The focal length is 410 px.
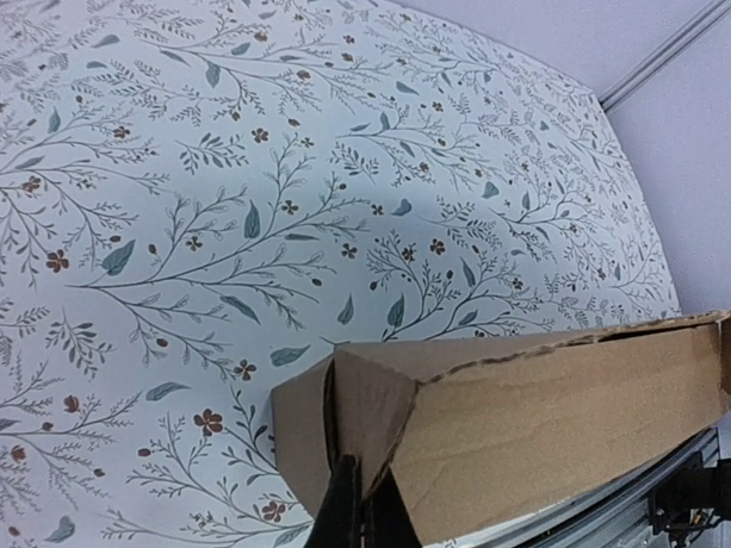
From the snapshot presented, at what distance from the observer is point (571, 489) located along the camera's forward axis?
0.127 meters

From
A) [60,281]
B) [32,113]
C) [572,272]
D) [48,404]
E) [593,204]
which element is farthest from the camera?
[593,204]

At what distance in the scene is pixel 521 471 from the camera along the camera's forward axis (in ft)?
0.394

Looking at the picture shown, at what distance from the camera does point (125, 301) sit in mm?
256

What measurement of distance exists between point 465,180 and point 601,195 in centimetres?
30.2

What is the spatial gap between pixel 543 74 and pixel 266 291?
2.194 feet

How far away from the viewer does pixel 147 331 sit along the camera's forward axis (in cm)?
25.6

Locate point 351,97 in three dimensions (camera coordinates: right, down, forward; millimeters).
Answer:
(-15, -193, 416)

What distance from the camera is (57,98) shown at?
0.277 metres

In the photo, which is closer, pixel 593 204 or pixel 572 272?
pixel 572 272

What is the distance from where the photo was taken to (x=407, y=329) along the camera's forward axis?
0.342 metres

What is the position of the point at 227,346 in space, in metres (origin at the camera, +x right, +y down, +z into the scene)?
(-0.099, 0.052, 0.277)

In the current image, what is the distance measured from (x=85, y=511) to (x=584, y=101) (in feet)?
3.142

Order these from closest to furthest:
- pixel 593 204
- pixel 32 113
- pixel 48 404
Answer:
pixel 48 404 → pixel 32 113 → pixel 593 204

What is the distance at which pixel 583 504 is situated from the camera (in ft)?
1.169

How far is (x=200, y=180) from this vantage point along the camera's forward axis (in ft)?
1.024

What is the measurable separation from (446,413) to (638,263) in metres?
0.612

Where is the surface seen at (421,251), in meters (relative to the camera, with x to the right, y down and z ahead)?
(0.052, -0.021, 0.378)

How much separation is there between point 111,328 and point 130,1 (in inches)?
15.02

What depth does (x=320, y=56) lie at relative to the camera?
422 mm

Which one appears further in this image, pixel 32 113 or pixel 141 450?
pixel 32 113

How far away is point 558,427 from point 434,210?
11.79 inches
